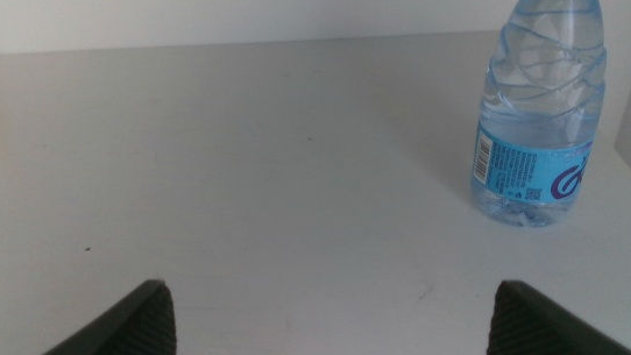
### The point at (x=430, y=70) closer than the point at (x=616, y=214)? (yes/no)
no

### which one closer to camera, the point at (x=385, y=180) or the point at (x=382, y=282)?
the point at (x=382, y=282)

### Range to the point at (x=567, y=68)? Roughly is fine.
28 cm

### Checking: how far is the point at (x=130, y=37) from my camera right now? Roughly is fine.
62 cm

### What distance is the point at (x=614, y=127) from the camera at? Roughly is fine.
68 cm

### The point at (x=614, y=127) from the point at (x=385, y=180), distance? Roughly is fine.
44 cm

